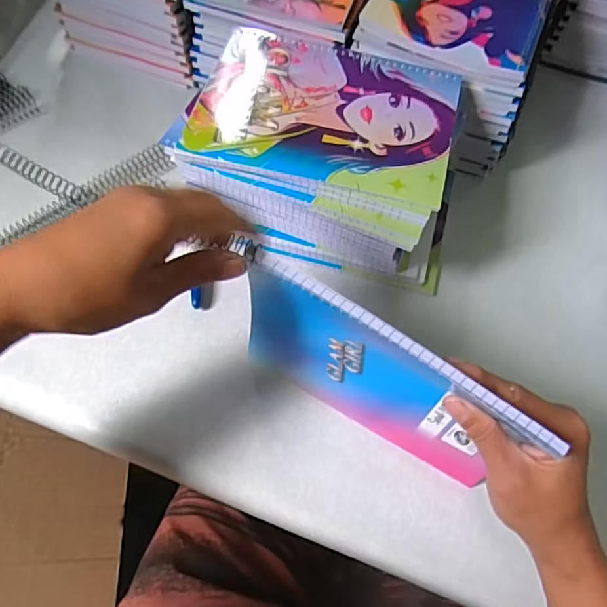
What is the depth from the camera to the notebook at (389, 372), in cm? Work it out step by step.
Edges: (256, 259), (565, 455)
True span parallel to the image plane ≈ 24.0 cm
Span in the image = √((565 − 256)² + (455 − 259)²) = 366 px
Focal length ≈ 500 px
Distance = focal length × true span ÷ span in the image = 500 × 24.0 ÷ 366 = 32.8 cm
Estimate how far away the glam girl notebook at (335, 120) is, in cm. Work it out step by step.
Edges: (200, 92), (452, 150)
True span parallel to the image plane ≈ 20.2 cm
Span in the image = √((452 − 200)² + (150 − 92)²) = 259 px
Distance = focal length × true span ÷ span in the image = 500 × 20.2 ÷ 259 = 39.0 cm
